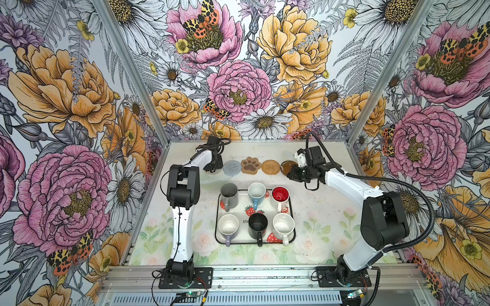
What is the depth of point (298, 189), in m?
1.016
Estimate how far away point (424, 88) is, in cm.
75.7
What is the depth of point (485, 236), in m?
0.558
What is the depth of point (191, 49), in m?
0.875
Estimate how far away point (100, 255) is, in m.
0.730
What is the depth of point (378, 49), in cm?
87.8
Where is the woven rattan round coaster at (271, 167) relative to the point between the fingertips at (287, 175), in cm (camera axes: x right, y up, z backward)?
-5.7, 3.0, -18.1
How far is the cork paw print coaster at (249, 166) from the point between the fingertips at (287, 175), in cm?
26.6
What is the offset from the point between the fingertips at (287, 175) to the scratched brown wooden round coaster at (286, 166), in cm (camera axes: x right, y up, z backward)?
3.0, 3.8, -18.9
